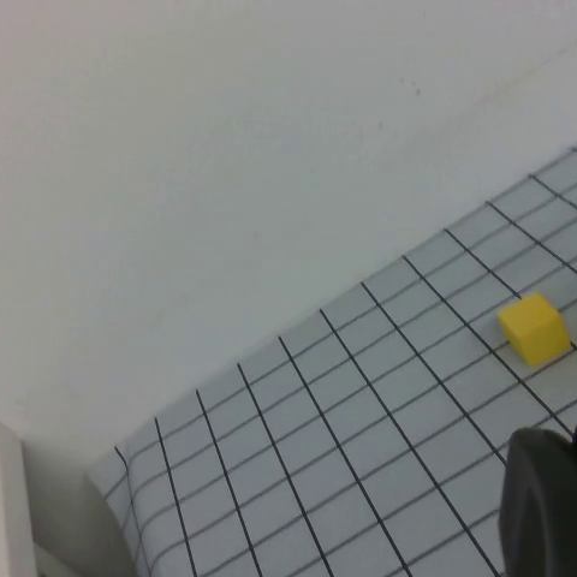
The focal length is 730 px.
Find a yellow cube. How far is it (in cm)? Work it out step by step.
Position in the image: (534, 325)
Edges: (520, 301), (549, 359)
Apparent size = √((549 − 520)² + (359 − 301)²) = 65 px
Physical size ≈ 5.0 cm
Depth = focal length × physical size ÷ apparent size = 730 × 5.0 ÷ 65 = 56.2 cm
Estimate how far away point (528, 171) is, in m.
0.749
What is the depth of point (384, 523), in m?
0.541
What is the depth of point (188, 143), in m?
0.605
